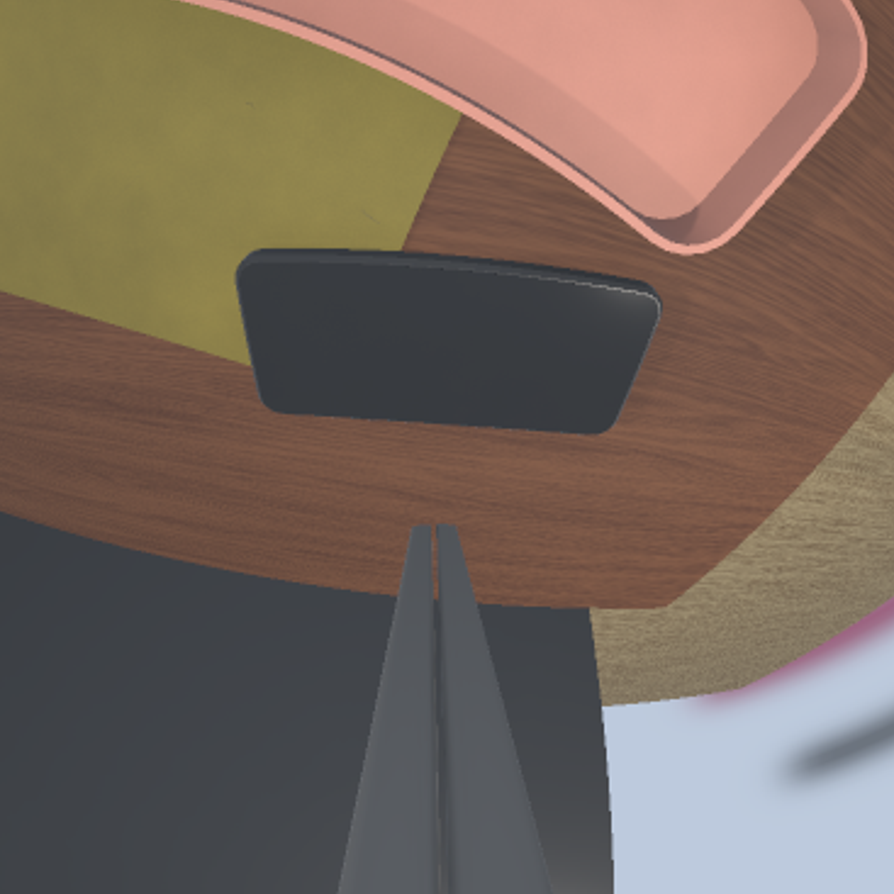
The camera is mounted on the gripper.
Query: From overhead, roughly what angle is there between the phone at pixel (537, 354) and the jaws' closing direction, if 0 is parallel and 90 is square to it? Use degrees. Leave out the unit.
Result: 5
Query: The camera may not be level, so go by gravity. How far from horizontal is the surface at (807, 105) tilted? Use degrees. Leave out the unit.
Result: 90
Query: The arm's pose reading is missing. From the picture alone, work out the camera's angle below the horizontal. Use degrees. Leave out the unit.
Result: 43
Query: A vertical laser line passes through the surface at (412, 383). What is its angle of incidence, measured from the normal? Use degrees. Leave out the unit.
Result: 0
